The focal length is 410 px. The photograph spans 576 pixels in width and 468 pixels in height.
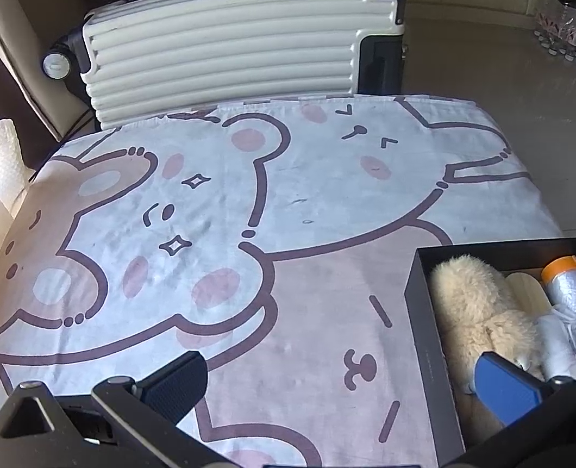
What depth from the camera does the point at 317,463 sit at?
10.92 inches

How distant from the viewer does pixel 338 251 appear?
1.331 ft

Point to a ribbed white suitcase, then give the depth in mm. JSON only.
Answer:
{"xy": [233, 44], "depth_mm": 522}

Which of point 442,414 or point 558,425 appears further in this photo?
point 442,414

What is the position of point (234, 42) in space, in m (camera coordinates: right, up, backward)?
(-0.080, 0.267, -0.519)

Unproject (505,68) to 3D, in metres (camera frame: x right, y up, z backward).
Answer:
(0.630, 0.511, -1.015)

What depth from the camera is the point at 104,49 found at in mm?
503

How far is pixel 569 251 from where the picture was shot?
324mm

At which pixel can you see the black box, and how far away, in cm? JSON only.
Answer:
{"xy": [418, 299], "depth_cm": 31.2}

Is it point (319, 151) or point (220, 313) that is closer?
point (220, 313)

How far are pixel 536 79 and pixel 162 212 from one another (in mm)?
1102

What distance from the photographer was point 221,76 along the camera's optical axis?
56.1 cm

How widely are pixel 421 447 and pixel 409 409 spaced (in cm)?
3.4

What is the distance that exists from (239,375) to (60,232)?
1.055 ft

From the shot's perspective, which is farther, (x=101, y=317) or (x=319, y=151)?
(x=319, y=151)

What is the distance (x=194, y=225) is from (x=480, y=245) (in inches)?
11.77

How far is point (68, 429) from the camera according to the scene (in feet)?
0.223

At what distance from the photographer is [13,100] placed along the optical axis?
504 millimetres

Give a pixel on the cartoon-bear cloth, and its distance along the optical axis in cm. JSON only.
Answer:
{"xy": [212, 212], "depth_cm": 45.9}

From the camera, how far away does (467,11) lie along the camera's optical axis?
1211 mm
